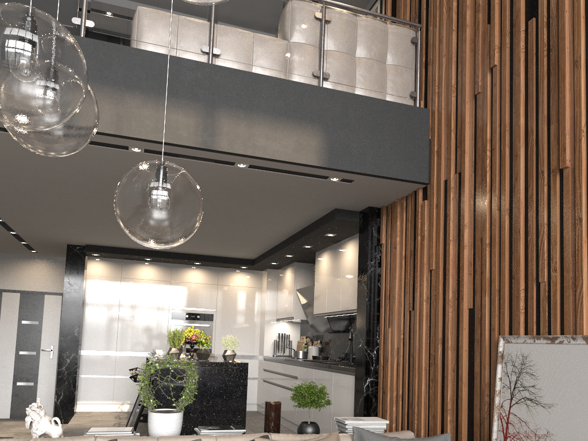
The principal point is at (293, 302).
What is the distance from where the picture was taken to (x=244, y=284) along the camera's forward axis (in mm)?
8267

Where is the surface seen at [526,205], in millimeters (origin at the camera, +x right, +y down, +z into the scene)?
(1365, -567, 2954)

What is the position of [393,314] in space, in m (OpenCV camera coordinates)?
(0.85, 0.11, 4.31)

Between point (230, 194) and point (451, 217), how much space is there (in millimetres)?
1918

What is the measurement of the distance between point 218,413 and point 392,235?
235 centimetres

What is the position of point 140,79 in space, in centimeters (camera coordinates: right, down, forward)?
(-100, -146, 328)

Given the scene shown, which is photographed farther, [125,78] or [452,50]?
[452,50]

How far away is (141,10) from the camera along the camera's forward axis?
3397mm

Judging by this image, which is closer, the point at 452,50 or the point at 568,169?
the point at 568,169

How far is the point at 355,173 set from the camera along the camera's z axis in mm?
3771

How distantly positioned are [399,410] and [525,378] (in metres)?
1.47

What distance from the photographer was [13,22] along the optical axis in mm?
929

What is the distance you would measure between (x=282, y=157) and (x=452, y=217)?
1296mm

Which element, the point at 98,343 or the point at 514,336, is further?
the point at 98,343

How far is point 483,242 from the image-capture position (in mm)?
3255

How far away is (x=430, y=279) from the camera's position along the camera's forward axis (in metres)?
3.85

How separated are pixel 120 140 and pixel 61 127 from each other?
2.23 meters

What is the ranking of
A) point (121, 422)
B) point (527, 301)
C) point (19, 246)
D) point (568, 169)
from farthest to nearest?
point (19, 246)
point (121, 422)
point (527, 301)
point (568, 169)

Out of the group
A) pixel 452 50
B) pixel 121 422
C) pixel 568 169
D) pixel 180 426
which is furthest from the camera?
pixel 121 422

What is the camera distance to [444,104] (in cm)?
380

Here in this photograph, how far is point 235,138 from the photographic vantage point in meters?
3.46

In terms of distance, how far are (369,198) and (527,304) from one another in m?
1.90

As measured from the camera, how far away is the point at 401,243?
168 inches
